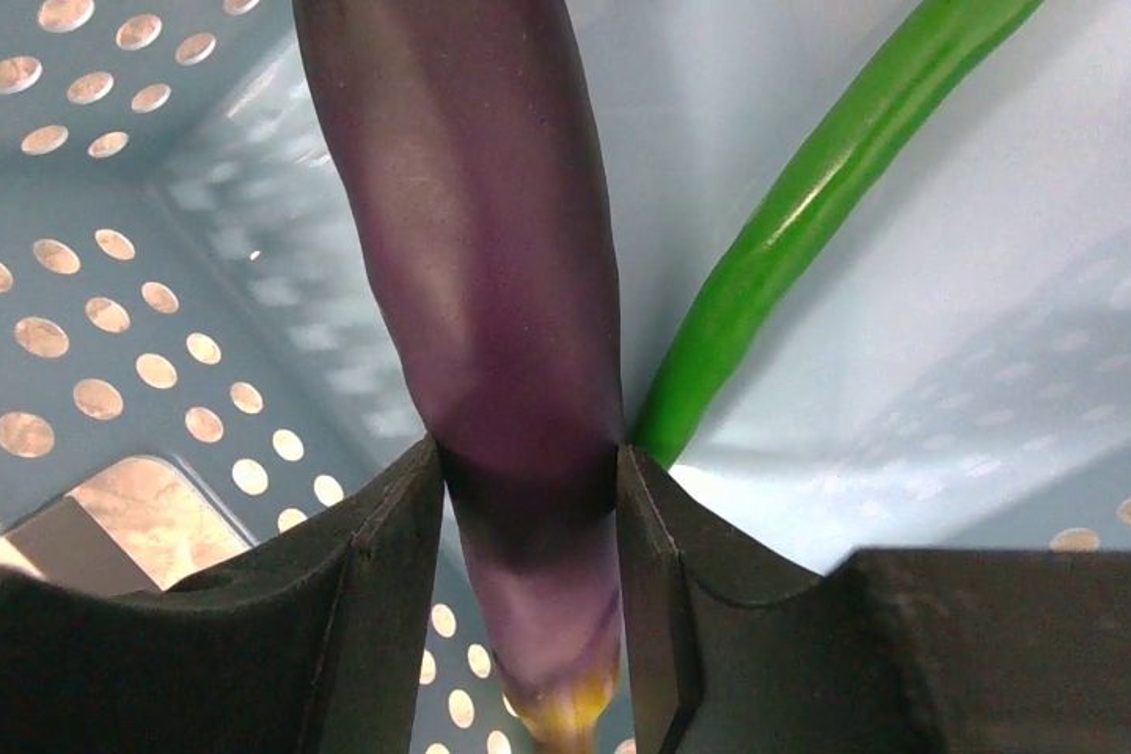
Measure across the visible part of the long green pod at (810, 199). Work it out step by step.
Actual size ≈ 1.5 cm
Edges: (781, 176), (841, 224)
Apparent size = √((841 - 781)² + (224 - 176)²) = 77 px
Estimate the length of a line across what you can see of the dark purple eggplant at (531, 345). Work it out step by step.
Actual size ≈ 4.2 cm
Edges: (406, 375), (618, 325)
Apparent size = √((618 - 406)² + (375 - 325)²) = 218 px
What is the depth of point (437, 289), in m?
0.116
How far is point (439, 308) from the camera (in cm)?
11.7
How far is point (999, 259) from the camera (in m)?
0.150
